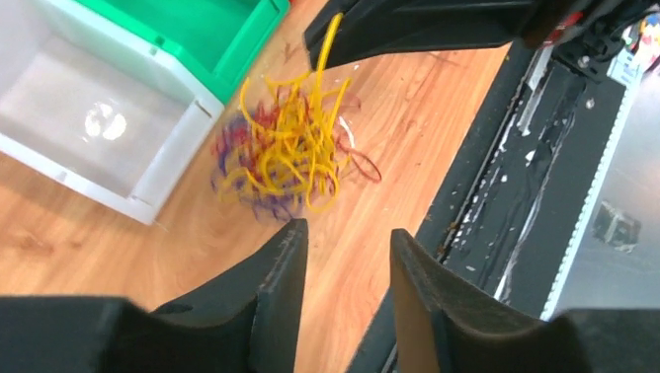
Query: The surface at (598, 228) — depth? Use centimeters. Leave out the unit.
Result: 45.7
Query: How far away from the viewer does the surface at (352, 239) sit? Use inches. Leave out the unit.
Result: 16.1
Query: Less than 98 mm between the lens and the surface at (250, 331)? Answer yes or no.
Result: yes
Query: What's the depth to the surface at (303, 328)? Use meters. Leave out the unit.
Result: 0.387
